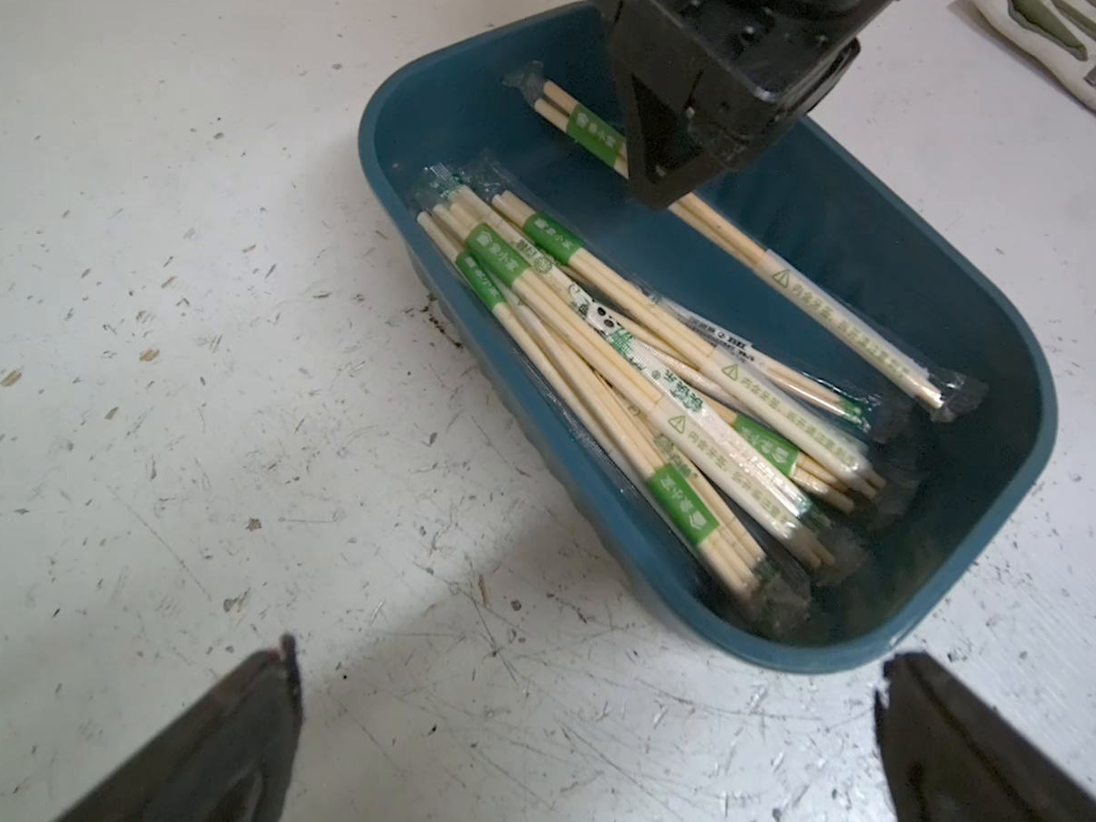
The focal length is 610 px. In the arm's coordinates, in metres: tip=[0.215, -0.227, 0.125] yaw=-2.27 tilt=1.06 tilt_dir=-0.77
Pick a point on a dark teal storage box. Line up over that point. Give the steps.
Dark teal storage box: at (441, 114)
Spot straight below the gripper: (544, 724)
Error right in the picture: about -0.058 m
Error up in the picture: about 0.219 m
Picture right, in the arm's axes = (cos(yaw), sin(yaw)) = (cos(-2.27), sin(-2.27)) = (-0.644, -0.765)
Picture up, in the arm's axes = (-sin(yaw), cos(yaw)) = (0.765, -0.644)
Move = error right * picture right + error up * picture up = -0.058 * (-0.644, -0.765) + 0.219 * (0.765, -0.644) = (0.205, -0.097) m
New position = tip + move = (0.215, -0.227) + (0.205, -0.097) = (0.420, -0.324) m
Distance to move = sqrt(0.205^2 + (-0.097)^2) = 0.227 m
Lined up already (within 0.02 m)? 0.227 >= 0.02, so no
